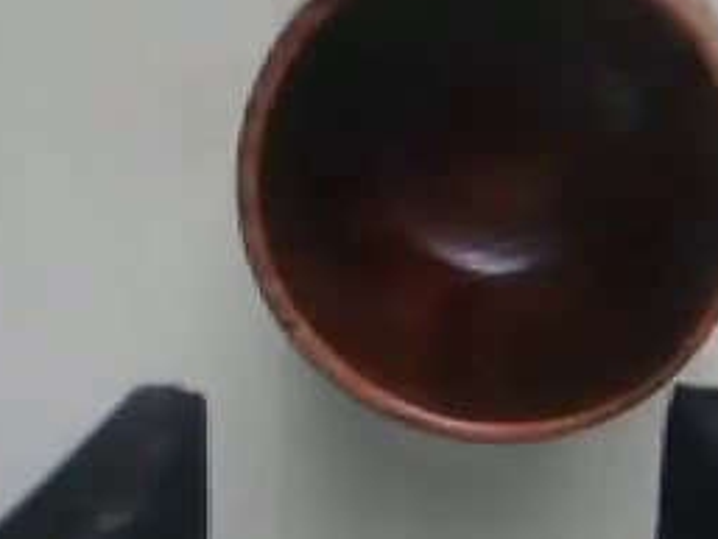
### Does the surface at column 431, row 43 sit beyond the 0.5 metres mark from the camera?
No

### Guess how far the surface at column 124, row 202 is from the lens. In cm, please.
Approximately 26.1 centimetres.

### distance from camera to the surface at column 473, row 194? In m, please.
Estimated at 0.234 metres.

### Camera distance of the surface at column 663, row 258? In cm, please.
It's about 20.1 centimetres away.

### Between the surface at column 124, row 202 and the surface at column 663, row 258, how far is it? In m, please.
That's roughly 0.108 metres.

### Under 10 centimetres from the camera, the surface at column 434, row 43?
No

